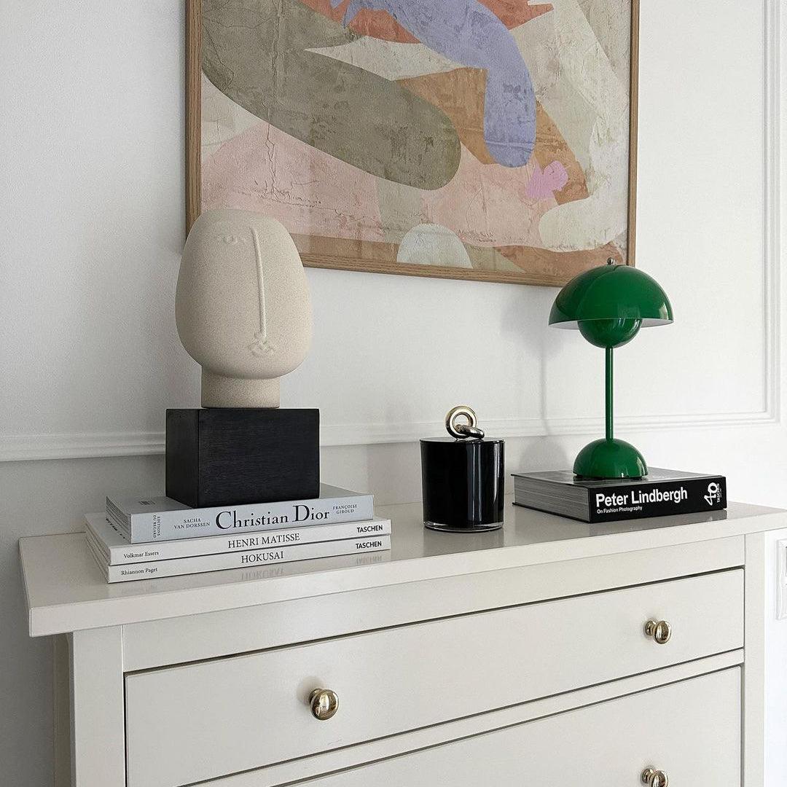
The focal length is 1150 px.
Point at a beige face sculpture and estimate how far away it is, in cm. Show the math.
Pixel: (243, 306)
Edges: (235, 210), (248, 405)
Span in pixels = √((248 − 235)² + (405 − 210)²) = 195 px
True span ≈ 20.8 cm
Distance from the camera = focal length × true span ÷ span in pixels = 1150 × 20.8 ÷ 195 = 122.7 cm
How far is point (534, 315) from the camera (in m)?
1.691
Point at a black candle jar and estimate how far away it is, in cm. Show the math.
Pixel: (462, 478)
Edges: (460, 406), (463, 531)
Span in pixels = √((463 − 460)² + (531 − 406)²) = 125 px
True span ≈ 14.3 cm
Distance from the camera = focal length × true span ÷ span in pixels = 1150 × 14.3 ÷ 125 = 131.6 cm
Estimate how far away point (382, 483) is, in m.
1.556
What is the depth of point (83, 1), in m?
1.372
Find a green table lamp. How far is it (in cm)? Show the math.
Pixel: (609, 329)
Edges: (609, 477), (611, 258)
Span in pixels = √((611 − 609)² + (477 − 258)²) = 219 px
True span ≈ 28.8 cm
Distance from the camera = focal length × true span ÷ span in pixels = 1150 × 28.8 ÷ 219 = 151.2 cm
